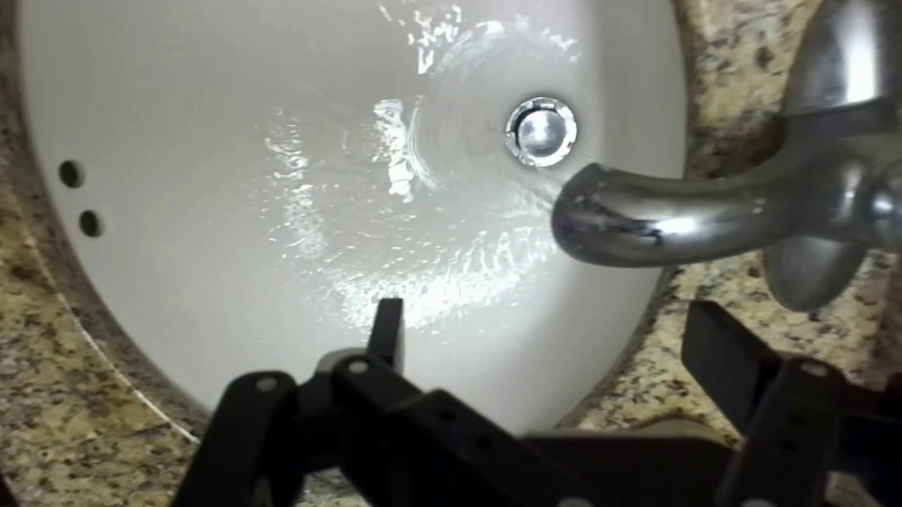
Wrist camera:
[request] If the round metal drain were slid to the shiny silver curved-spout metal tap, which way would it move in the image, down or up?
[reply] Down.
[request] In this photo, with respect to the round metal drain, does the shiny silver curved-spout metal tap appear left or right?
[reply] Right.
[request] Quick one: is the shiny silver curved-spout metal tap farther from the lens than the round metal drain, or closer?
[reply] Closer.
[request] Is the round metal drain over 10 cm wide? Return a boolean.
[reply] False
